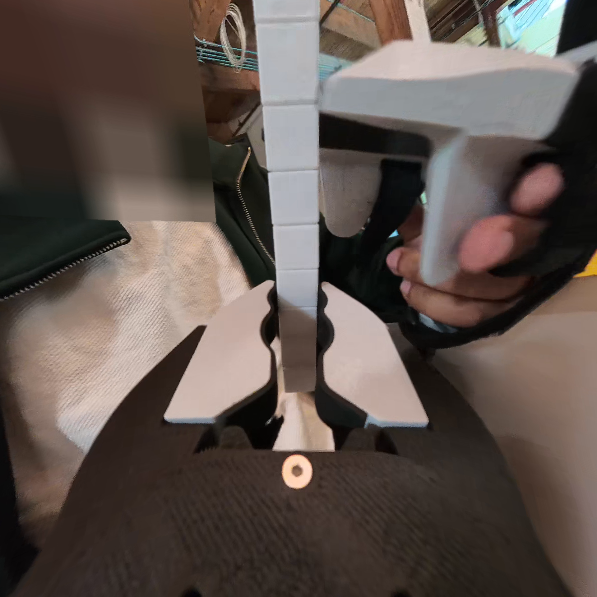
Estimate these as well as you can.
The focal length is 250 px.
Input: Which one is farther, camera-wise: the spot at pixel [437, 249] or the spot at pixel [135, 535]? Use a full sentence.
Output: Between the spot at pixel [437, 249] and the spot at pixel [135, 535], the greater distance from the camera belongs to the spot at pixel [437, 249].
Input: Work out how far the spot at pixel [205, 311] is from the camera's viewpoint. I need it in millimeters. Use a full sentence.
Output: In this image, the depth of the spot at pixel [205, 311] is roughly 239 millimeters.
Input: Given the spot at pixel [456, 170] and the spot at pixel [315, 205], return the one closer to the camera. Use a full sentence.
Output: Looking at the spot at pixel [456, 170] and the spot at pixel [315, 205], the camera sits closer to the spot at pixel [456, 170].
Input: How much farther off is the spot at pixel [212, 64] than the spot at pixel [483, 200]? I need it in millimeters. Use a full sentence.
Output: Measured from the camera, the spot at pixel [212, 64] sits behind the spot at pixel [483, 200] by 3028 millimeters.
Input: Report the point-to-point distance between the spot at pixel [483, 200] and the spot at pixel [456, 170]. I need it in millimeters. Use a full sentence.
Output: The segment joining the spot at pixel [483, 200] and the spot at pixel [456, 170] has a length of 17 millimeters.
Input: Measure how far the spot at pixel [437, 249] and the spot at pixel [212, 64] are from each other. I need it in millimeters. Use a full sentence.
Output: The actual distance between the spot at pixel [437, 249] and the spot at pixel [212, 64] is close to 4322 millimeters.
